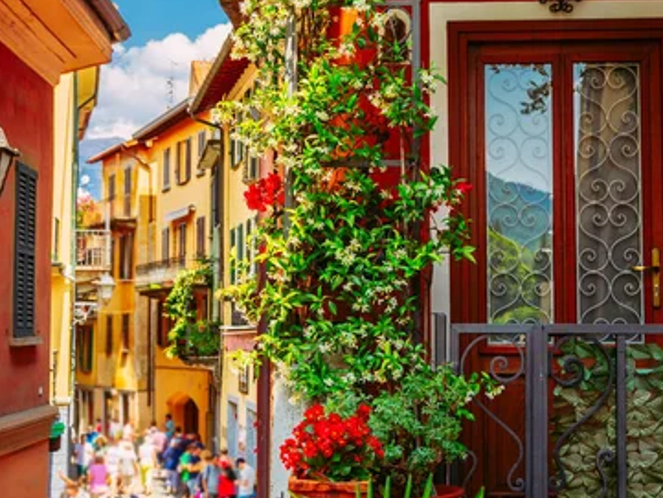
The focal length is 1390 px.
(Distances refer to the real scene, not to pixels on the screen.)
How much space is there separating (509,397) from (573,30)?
83.3 inches

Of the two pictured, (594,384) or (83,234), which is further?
(83,234)

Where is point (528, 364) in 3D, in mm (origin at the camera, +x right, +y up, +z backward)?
(795, -469, -5579)

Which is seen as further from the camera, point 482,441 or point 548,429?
point 482,441

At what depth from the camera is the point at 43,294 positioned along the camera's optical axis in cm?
1418

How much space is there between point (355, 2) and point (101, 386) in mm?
51547

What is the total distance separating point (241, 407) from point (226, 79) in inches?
307

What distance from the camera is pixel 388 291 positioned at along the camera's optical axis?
6.41m

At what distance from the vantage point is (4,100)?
12.2 meters

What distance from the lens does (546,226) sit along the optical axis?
7.82m

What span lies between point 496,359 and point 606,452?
59 cm

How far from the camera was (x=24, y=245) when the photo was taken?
42.5 ft

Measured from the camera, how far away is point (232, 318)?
3148 centimetres

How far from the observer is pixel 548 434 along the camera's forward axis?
571cm

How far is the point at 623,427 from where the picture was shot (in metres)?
5.56

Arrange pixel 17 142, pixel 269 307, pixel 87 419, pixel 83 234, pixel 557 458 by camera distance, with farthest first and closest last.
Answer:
pixel 87 419
pixel 83 234
pixel 17 142
pixel 269 307
pixel 557 458

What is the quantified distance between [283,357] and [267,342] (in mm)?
130

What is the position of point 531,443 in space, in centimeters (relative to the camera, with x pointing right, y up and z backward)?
(81, -78, -556)

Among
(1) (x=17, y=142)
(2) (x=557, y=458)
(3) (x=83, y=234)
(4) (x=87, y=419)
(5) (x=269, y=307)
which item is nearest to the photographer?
(2) (x=557, y=458)

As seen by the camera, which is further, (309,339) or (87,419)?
(87,419)

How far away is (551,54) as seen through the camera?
25.8 feet

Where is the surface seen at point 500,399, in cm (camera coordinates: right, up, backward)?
(93, -83, -758)

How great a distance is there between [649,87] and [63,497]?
19518 millimetres
